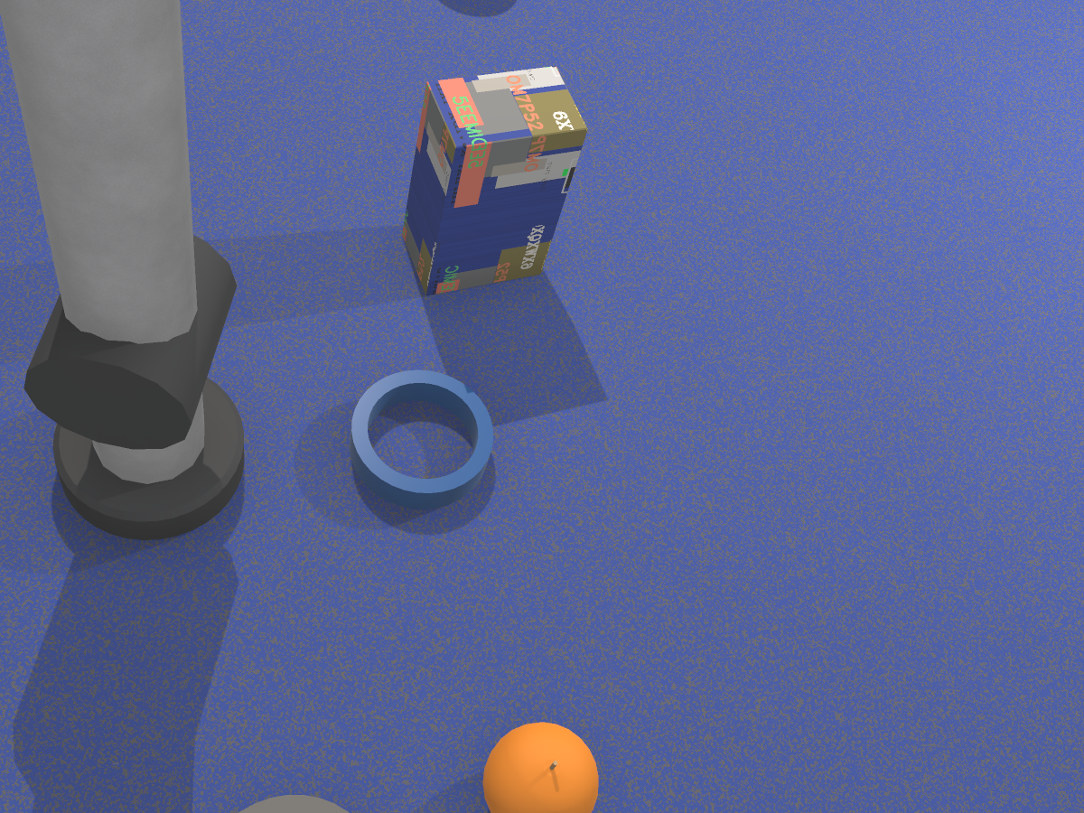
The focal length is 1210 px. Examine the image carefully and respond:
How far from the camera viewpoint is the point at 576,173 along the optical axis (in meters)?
1.017

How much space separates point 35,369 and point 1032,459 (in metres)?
0.728

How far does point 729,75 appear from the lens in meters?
1.119

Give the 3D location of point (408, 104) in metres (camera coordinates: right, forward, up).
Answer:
(-0.112, 1.020, 0.254)

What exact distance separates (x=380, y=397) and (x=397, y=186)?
0.215 metres

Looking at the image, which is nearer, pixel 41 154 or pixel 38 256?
pixel 41 154

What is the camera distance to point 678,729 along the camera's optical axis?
2.564 feet

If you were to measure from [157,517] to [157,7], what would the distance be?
37.2cm

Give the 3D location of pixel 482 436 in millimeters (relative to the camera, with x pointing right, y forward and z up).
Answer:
(-41, 838, -21)

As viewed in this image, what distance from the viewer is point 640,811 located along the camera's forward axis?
0.749 meters

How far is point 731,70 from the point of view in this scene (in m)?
1.123

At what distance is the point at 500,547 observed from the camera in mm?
823

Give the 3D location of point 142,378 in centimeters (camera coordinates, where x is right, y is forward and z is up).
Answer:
(-20.6, 62.6, 1.4)

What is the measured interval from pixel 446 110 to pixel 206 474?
0.283 metres

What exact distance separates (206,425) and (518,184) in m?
0.267

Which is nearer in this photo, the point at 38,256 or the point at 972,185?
the point at 38,256

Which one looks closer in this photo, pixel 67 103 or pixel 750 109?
pixel 67 103

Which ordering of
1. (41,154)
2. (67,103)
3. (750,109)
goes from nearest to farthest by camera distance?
1. (67,103)
2. (41,154)
3. (750,109)

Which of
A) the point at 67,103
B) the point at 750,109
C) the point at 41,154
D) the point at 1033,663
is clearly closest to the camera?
the point at 67,103

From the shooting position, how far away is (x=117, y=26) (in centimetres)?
45.8

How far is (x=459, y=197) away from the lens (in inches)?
32.69

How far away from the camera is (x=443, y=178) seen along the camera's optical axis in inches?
32.28

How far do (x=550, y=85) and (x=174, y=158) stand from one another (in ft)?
1.161
